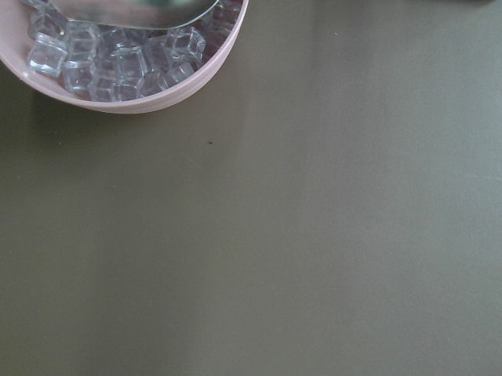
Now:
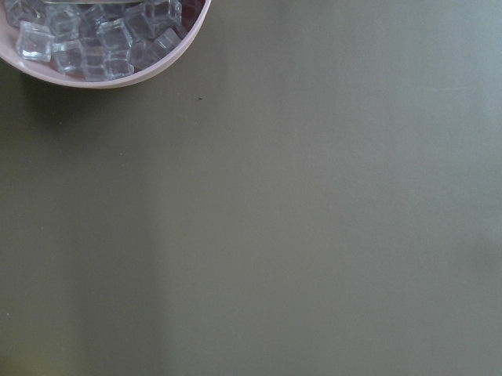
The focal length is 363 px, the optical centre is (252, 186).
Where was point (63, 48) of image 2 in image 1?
[76, 67]
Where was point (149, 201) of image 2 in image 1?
[132, 244]
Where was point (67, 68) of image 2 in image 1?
[76, 87]
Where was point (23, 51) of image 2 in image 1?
[31, 61]
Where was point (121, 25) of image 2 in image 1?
[137, 51]
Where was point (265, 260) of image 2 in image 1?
[249, 339]
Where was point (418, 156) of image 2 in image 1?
[447, 247]
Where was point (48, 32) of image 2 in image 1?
[64, 48]
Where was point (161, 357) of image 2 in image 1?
out of view
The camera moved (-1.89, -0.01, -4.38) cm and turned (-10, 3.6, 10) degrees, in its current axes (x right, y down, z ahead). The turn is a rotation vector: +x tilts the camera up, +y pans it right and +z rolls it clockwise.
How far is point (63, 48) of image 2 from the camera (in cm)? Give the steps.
Same point in image 1: (76, 67)
Lens distortion: small
With the camera's turn undone = (76, 67) rotated by (10, -3.6, -10) degrees = (7, 25)
Shift in x = 7 - 63 = -56 px
Pixels from centre = 7 - 252 = -245 px
Depth = (focal length * move right - pixels from centre * move ahead) / shift = (363 * (-1.89) - (-245) * (-4.38)) / (-56) = (-686.07 - 1073.1) / (-56) = -1759.17 / (-56) = 31.4 cm
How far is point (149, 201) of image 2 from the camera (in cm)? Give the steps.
Same point in image 1: (132, 244)
Lens distortion: small
With the camera's turn undone = (132, 244) rotated by (10, -3.6, -10) degrees = (115, 203)
Shift in x = 115 - 149 = -34 px
Pixels from centre = 115 - 252 = -137 px
Depth = (focal length * move right - pixels from centre * move ahead) / shift = (363 * (-1.89) - (-137) * (-4.38)) / (-34) = (-686.07 - 600.06) / (-34) = -1286.13 / (-34) = 37.8 cm
